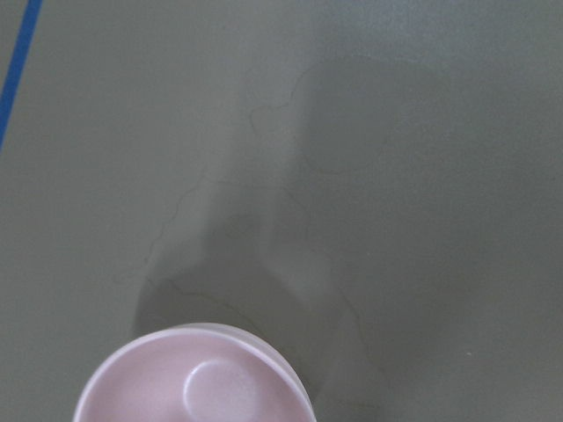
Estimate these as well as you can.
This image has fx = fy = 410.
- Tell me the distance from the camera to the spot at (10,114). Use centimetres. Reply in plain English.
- It's about 25.6 cm away.
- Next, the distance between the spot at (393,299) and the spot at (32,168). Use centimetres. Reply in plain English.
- Close to 23.6 cm.
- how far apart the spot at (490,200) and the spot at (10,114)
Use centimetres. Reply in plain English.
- About 29.5 cm, straight-line.
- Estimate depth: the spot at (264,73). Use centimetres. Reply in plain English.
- Its depth is about 23.7 cm.
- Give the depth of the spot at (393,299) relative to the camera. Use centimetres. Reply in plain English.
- The camera is 23.2 cm from the spot at (393,299).
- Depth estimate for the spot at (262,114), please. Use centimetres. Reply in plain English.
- Roughly 23.8 cm from the viewpoint.
